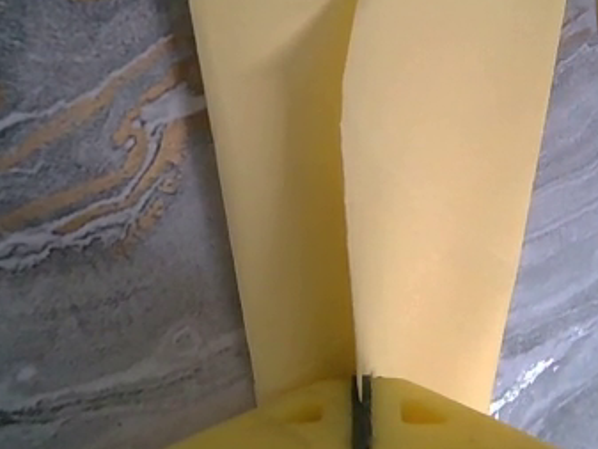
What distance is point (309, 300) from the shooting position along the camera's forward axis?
0.290 feet

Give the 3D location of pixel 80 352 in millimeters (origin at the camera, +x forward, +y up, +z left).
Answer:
(78, -14, 23)

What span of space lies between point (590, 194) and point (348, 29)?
5.9 centimetres

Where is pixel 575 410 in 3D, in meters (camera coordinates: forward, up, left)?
(0.126, -0.034, -0.050)

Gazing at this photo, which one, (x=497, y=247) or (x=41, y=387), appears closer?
(x=41, y=387)

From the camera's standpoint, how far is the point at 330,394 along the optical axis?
8.5 cm

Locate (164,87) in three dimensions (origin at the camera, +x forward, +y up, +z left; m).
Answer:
(0.076, 0.015, 0.015)

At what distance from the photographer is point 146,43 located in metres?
0.07

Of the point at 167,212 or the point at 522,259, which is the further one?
the point at 522,259

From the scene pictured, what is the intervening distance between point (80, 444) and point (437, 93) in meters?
0.06

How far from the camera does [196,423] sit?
0.09 metres

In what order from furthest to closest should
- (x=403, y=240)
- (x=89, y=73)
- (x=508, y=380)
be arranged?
(x=508, y=380)
(x=403, y=240)
(x=89, y=73)

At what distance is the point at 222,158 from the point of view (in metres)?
0.08

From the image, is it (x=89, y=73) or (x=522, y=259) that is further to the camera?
(x=522, y=259)

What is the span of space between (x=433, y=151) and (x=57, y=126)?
48 mm

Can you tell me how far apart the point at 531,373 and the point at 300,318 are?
0.05 m

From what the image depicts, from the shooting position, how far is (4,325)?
74mm

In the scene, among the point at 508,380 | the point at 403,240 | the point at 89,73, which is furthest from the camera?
the point at 508,380

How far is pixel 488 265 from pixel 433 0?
41 mm

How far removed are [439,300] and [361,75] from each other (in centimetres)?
3.5

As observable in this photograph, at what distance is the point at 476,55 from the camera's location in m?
0.09

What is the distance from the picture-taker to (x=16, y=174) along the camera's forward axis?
0.233ft

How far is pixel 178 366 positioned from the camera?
8.4 centimetres
